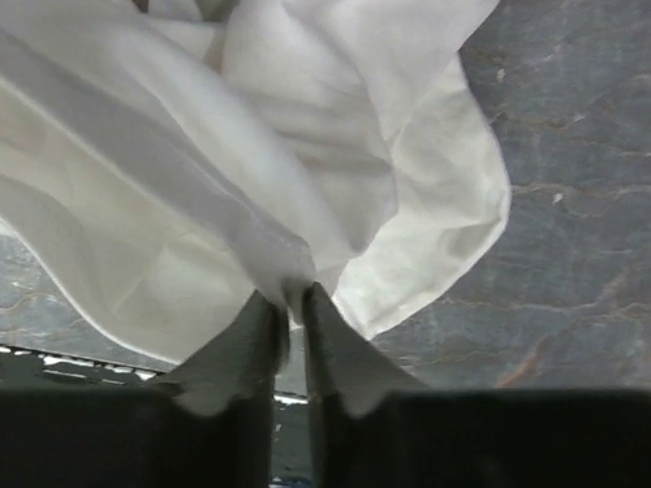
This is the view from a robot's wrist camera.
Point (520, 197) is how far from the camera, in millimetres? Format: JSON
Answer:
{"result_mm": 292}
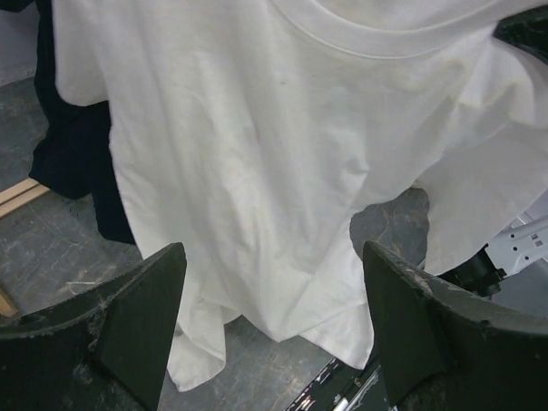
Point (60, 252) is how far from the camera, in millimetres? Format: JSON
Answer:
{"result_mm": 515}
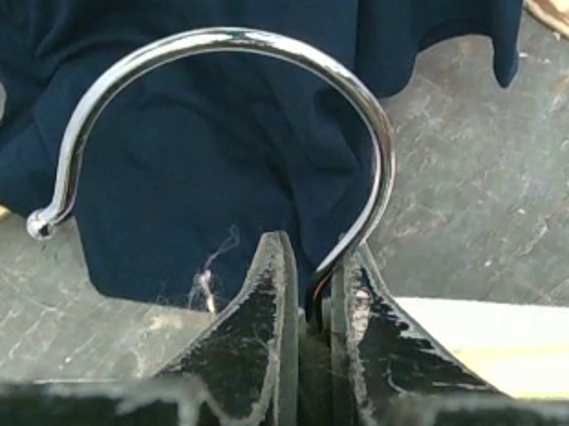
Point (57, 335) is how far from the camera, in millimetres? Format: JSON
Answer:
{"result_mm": 569}
